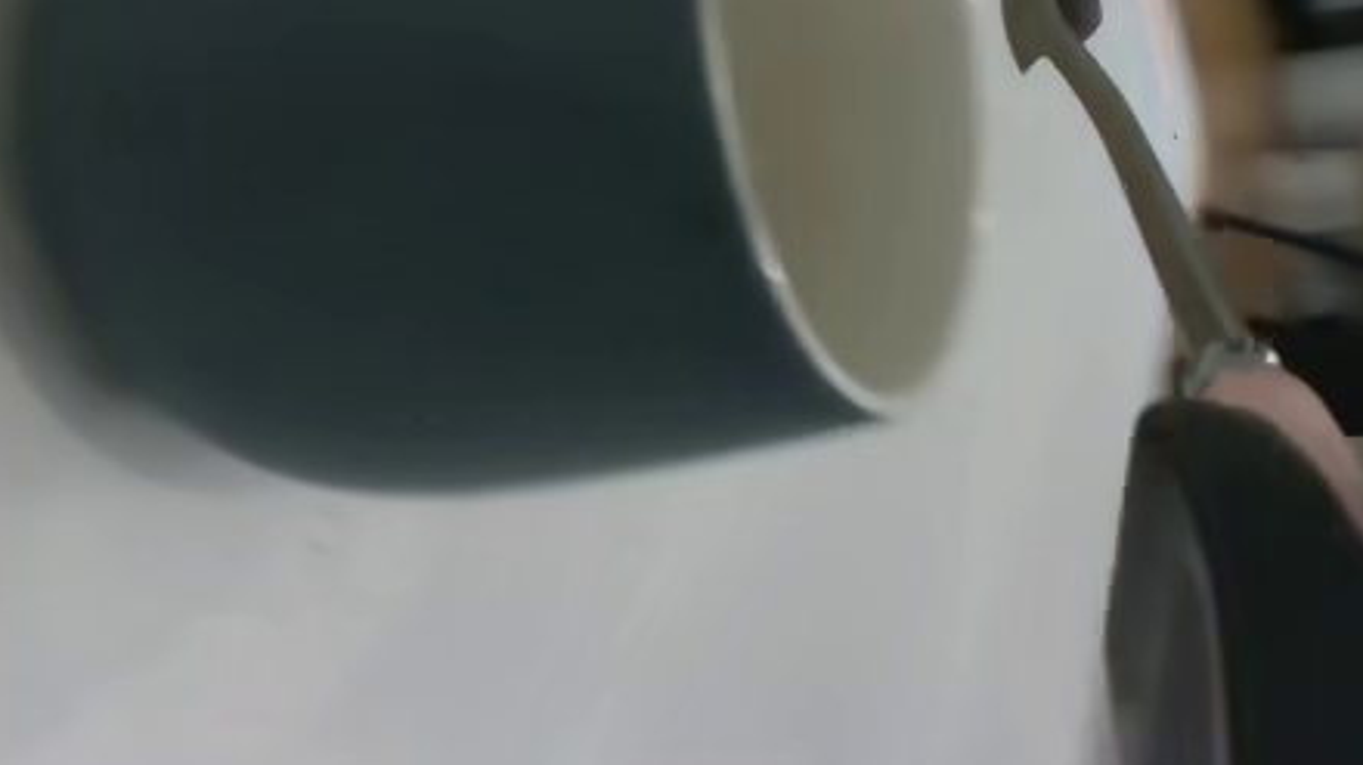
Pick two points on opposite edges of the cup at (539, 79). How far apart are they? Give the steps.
Actual size ≈ 11.4 cm
Edge pixels: (15, 139), (972, 30)
Size in the image = √((972 - 15)² + (139 - 30)²) = 963 px
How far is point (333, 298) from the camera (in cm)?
19.2
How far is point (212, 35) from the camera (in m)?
0.193
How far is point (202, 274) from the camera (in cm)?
19.8
